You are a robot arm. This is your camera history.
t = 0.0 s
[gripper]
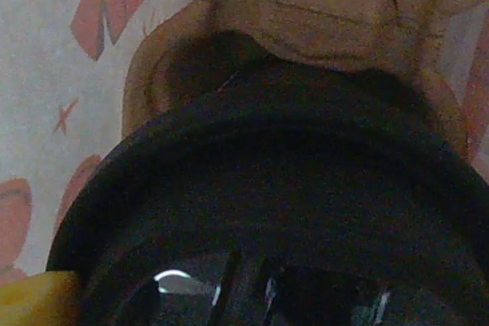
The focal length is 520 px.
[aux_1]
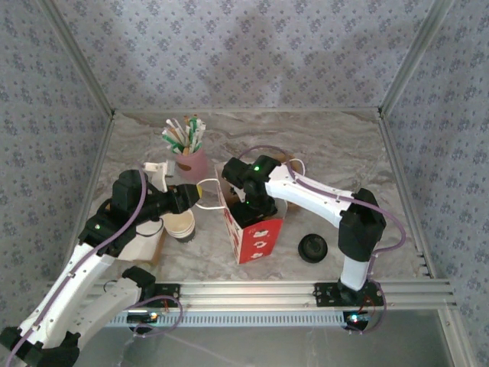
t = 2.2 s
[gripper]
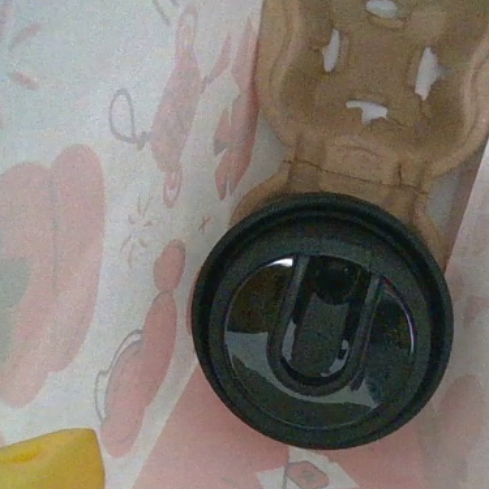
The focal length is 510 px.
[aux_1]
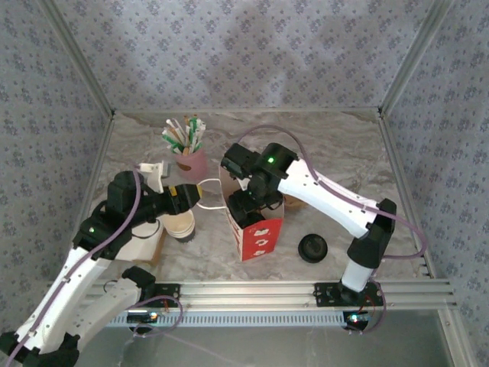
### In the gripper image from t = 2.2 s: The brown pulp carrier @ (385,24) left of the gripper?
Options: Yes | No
No

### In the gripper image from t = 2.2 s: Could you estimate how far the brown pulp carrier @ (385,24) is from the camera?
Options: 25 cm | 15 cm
25 cm

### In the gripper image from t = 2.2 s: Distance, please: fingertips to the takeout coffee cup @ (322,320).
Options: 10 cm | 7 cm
7 cm

